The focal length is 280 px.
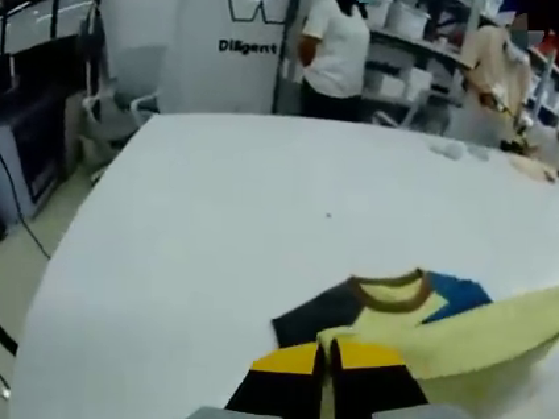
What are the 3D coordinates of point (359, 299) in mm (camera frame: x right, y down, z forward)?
(102, 118, 342)

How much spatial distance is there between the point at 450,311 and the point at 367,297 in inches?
5.06

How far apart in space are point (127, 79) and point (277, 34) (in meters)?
1.338

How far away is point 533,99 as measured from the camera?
7.178ft

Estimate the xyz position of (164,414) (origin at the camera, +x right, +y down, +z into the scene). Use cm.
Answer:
(-12.3, 19.7, 20.5)

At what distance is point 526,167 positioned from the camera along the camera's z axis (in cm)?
96.3

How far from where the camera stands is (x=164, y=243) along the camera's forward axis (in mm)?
406

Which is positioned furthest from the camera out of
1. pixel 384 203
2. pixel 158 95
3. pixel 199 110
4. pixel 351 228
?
pixel 199 110

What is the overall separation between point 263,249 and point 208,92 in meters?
2.339

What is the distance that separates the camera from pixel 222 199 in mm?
515

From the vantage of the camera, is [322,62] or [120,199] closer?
[120,199]

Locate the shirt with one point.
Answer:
(475, 326)

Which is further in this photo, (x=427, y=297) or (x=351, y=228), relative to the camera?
(x=351, y=228)

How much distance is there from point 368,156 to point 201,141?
47.1cm

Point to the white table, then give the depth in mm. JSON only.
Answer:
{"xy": [224, 214], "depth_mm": 481}

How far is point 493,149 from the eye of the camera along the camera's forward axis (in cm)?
117.0

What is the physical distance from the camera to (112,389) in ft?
0.698

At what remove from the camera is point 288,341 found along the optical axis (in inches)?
11.34

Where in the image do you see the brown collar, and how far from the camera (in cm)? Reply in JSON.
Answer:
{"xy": [390, 290], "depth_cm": 35.5}

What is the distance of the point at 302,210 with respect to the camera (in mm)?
511
